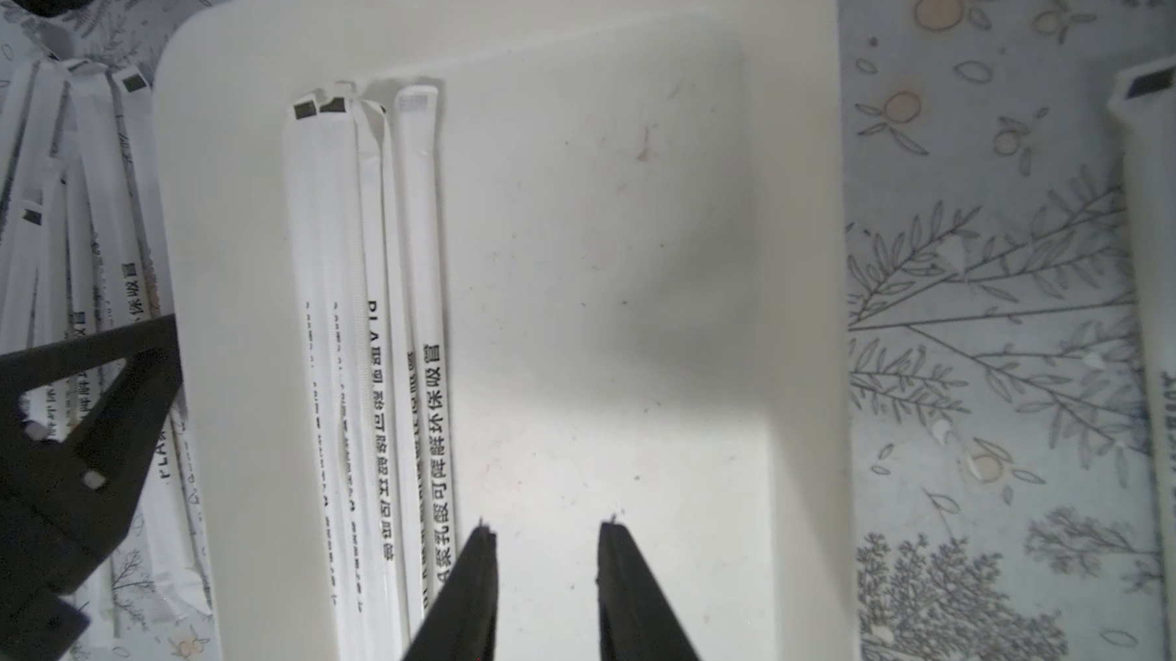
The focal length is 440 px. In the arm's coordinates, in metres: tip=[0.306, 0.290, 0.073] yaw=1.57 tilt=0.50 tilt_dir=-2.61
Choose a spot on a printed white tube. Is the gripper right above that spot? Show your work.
Printed white tube: at (416, 98)
Going straight down, the gripper lands at: (592, 456)
Error right in the image: about -0.060 m
Error up in the image: about 0.111 m
Image right, in the arm's axes = (cos(yaw), sin(yaw)) = (cos(1.57), sin(1.57)) = (0.001, 1.000)
Image up, in the arm's axes = (-sin(yaw), cos(yaw)) = (-1.000, 0.001)
Move = error right * image right + error up * image up = -0.060 * (0.001, 1.000) + 0.111 * (-1.000, 0.001) = (-0.111, -0.060) m
New position = tip + move = (0.306, 0.290) + (-0.111, -0.060) = (0.195, 0.230) m
Distance to move = sqrt((-0.111)^2 + (-0.060)^2) = 0.126 m
Lined up (within 0.02 m)? 0.126 >= 0.02, so no
